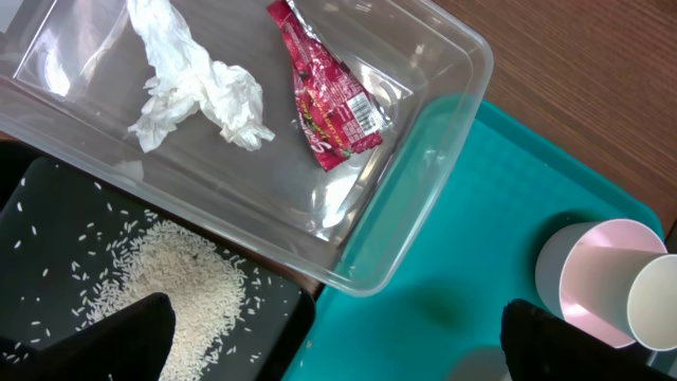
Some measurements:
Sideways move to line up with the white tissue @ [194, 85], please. left 0.100 m
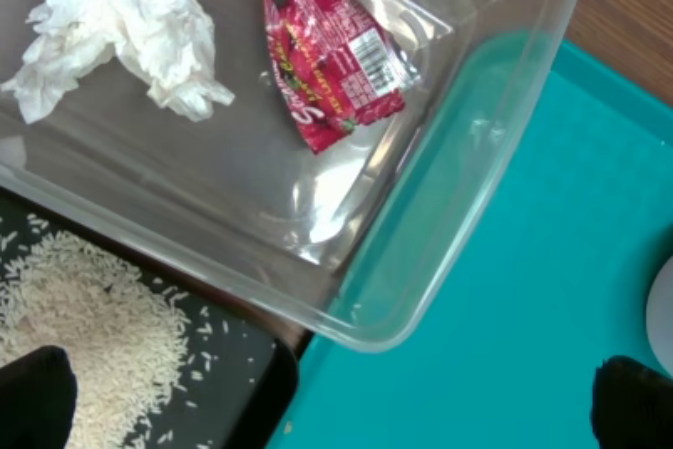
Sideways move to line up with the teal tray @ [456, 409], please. right 0.075 m
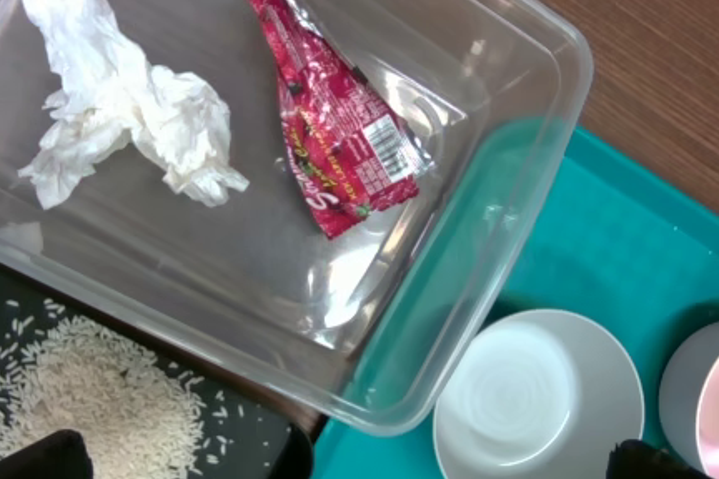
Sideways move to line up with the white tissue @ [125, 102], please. left 0.099 m
